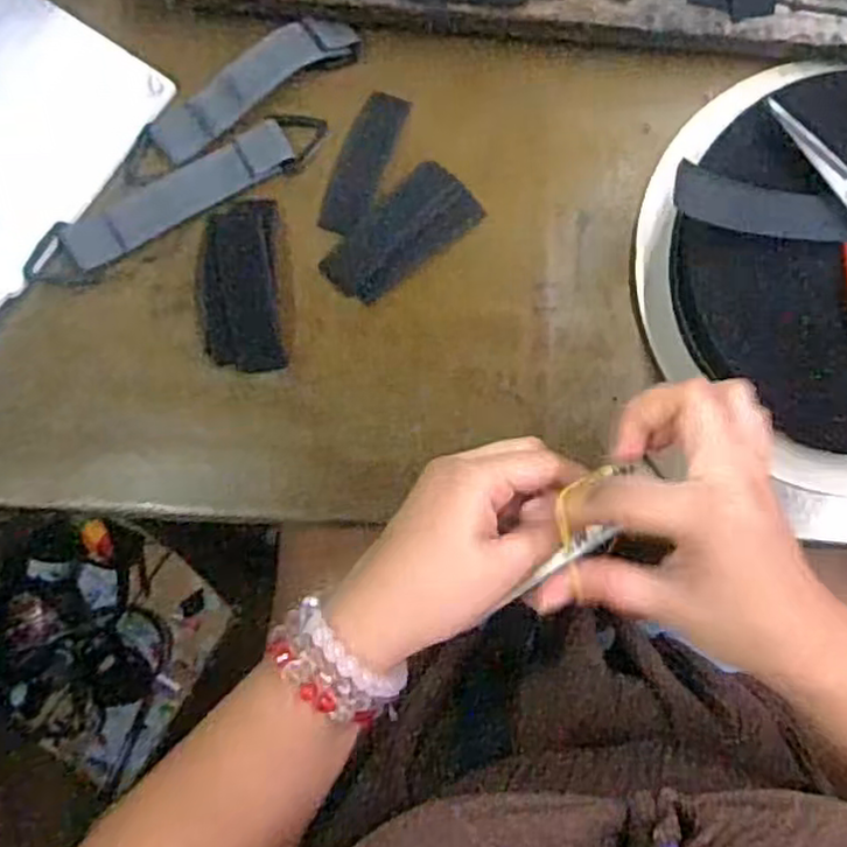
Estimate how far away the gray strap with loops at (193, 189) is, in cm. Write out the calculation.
Endpoints: (25, 277), (326, 126)
True size ≈ 18.6 cm
Size in pixels = √((326 − 25)² + (277 − 126)²) = 337 px
Focal length ≈ 820 px
Distance = focal length × true size ÷ size in pixels = 820 × 18.6 ÷ 337 = 45.3 cm
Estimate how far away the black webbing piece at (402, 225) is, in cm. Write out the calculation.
Endpoints: (340, 292), (460, 181)
True size ≈ 9.3 cm
Size in pixels = √((460 − 340)² + (292 − 181)²) = 163 px
Distance = focal length × true size ÷ size in pixels = 820 × 9.3 ÷ 163 = 46.8 cm
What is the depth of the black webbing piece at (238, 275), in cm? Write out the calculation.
Endpoints: (234, 202), (245, 373)
True size ≈ 9.5 cm
Size in pixels = √((245 − 234)² + (373 − 202)²) = 171 px
Distance = focal length × true size ÷ size in pixels = 820 × 9.5 ÷ 171 = 45.6 cm
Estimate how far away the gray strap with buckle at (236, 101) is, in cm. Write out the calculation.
Endpoints: (150, 146), (348, 25)
True size ≈ 12.9 cm
Size in pixels = √((348 − 150)² + (146 − 25)²) = 232 px
Distance = focal length × true size ÷ size in pixels = 820 × 12.9 ÷ 232 = 45.6 cm
